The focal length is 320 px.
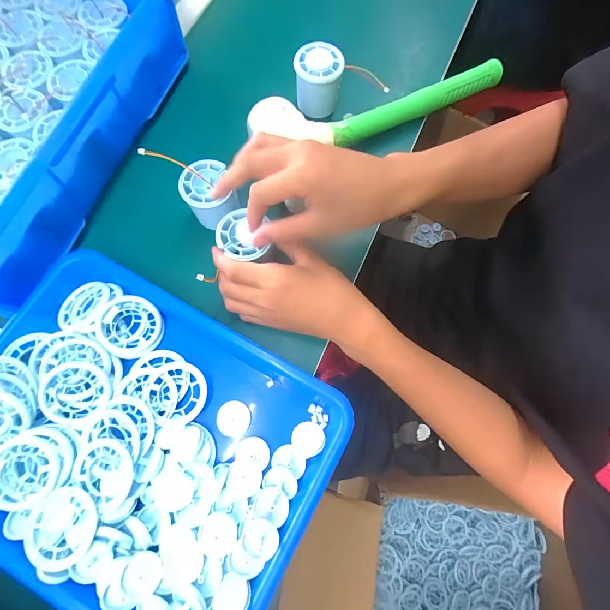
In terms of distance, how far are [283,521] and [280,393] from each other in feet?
0.352

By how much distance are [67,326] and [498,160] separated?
0.442 metres

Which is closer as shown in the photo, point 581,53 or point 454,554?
point 581,53

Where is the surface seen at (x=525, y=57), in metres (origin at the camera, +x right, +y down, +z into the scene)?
(0.470, -0.529, 0.689)

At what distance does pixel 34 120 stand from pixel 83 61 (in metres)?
0.090

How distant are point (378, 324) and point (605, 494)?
192 mm

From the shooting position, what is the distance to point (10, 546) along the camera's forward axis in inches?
10.49

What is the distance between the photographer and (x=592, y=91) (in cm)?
26.8

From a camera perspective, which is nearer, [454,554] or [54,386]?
[54,386]

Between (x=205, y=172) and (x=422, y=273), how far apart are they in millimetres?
380

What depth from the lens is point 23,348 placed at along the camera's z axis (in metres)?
0.315

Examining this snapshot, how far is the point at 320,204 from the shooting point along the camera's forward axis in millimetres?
257

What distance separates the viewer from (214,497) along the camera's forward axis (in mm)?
282

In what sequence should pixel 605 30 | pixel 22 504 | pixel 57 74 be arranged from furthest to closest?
pixel 605 30
pixel 57 74
pixel 22 504

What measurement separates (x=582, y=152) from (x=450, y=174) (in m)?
0.097

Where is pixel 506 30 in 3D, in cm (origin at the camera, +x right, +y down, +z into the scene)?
(41.4, -56.3, 66.3)

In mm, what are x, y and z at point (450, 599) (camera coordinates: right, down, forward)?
(351, 709, 777)

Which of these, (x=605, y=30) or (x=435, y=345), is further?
(x=605, y=30)

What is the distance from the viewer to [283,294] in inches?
11.30

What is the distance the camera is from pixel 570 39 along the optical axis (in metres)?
0.658

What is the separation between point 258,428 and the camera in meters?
0.308

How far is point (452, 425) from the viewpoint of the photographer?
317mm

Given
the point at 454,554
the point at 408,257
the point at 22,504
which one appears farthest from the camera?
the point at 454,554
